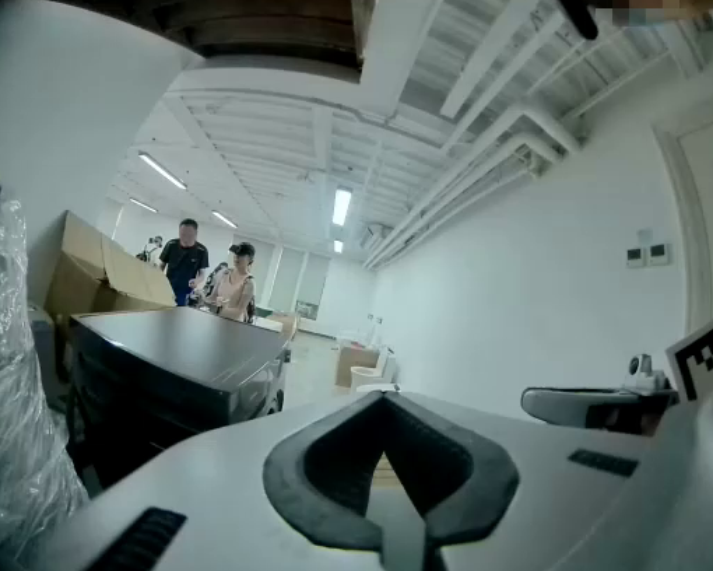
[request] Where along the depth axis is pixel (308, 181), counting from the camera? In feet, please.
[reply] 7.3ft
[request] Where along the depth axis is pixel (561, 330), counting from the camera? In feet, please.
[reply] 2.5ft
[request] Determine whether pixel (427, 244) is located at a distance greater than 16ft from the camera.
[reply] No
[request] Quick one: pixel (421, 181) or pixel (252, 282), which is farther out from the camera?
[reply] Pixel (421, 181)
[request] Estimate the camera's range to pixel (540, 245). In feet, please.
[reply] 3.3ft
